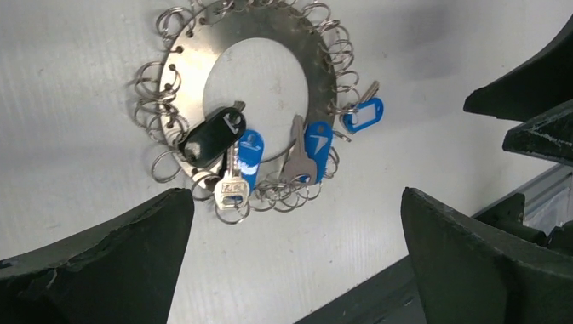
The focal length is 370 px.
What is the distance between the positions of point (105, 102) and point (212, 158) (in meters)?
0.069

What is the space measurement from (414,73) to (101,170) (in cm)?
28.1

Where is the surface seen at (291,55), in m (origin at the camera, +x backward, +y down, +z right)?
(-0.266, -0.077, 0.004)

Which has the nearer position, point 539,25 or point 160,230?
point 160,230

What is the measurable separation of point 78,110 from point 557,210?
0.746 metres

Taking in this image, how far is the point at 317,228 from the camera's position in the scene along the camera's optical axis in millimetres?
315

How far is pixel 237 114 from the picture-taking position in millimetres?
243

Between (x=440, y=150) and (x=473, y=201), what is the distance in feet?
0.376

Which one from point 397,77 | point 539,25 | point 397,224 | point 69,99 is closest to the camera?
point 69,99

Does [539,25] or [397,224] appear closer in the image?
[397,224]

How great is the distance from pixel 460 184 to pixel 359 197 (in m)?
0.172

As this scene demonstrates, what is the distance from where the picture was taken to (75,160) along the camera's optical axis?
201mm

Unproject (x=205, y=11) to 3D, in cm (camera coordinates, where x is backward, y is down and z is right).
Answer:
(-22.3, -9.2, -4.9)

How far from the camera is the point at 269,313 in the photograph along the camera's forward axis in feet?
0.992

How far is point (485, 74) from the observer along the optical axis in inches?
16.74

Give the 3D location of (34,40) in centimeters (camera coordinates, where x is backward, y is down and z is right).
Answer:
(-18.0, -5.9, -12.3)

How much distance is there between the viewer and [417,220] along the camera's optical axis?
0.127 m

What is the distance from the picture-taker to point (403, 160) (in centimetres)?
36.5

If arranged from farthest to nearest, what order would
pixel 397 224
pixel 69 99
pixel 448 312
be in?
pixel 397 224, pixel 69 99, pixel 448 312

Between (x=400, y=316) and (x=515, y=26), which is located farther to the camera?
(x=515, y=26)

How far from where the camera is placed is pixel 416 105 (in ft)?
1.185

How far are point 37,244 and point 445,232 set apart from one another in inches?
7.95

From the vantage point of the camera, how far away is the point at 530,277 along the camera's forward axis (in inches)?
2.56
